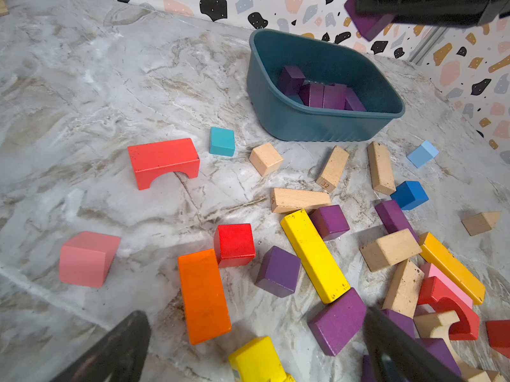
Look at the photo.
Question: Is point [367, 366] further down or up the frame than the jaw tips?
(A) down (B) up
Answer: A

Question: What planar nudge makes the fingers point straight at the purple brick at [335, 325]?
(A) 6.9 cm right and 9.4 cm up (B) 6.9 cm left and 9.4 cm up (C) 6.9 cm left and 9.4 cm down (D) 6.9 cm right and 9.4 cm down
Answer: D

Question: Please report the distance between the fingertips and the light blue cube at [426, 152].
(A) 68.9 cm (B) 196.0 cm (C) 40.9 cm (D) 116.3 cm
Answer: C

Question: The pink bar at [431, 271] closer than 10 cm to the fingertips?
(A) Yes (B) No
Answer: B

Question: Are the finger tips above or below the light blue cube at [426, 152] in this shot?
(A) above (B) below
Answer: B

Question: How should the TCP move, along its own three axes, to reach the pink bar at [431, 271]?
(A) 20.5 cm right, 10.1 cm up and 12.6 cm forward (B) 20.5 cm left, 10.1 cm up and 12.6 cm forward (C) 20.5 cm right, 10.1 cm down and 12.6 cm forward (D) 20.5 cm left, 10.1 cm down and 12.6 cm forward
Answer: C

